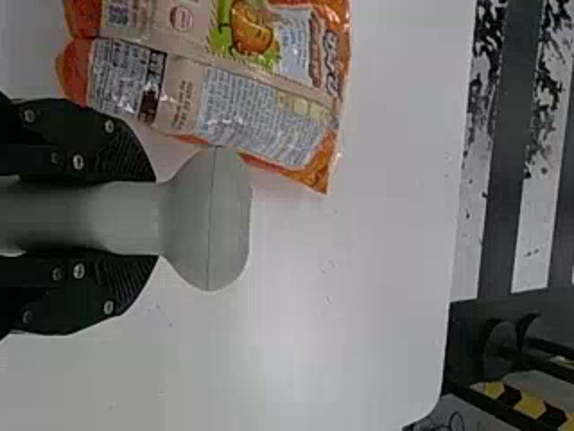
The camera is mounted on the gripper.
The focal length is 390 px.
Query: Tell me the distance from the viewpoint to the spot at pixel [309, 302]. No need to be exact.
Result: ~39 cm
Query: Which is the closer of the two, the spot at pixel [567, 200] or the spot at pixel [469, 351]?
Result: the spot at pixel [469, 351]
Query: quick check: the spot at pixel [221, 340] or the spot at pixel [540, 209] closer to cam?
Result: the spot at pixel [221, 340]
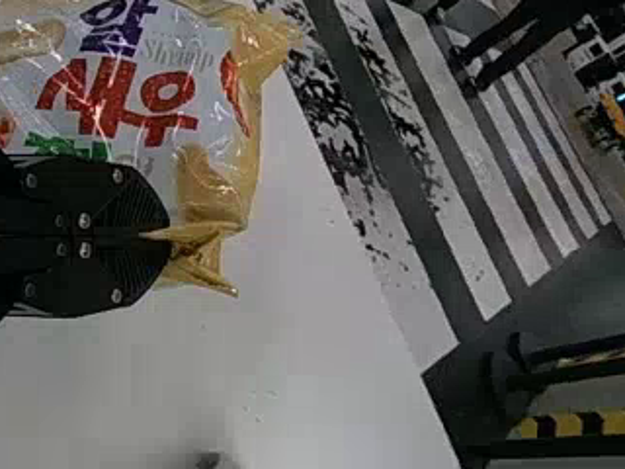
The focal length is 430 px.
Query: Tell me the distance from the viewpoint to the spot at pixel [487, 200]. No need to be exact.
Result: ~281 cm
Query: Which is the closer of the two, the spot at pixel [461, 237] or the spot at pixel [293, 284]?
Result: the spot at pixel [293, 284]
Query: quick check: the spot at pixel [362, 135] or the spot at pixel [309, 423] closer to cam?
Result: the spot at pixel [309, 423]
